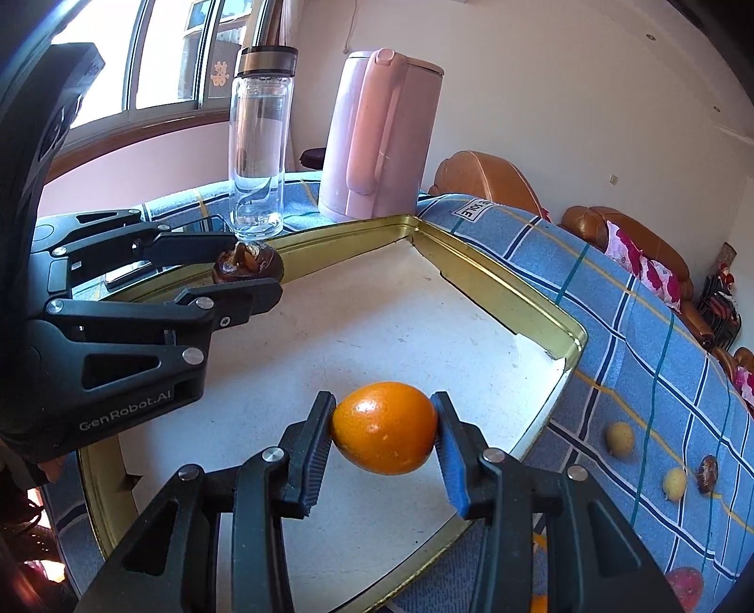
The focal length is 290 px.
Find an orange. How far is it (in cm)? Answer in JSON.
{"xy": [383, 426], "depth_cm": 8.8}
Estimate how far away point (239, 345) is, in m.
0.17
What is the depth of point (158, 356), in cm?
6.6
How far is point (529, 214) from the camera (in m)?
0.34
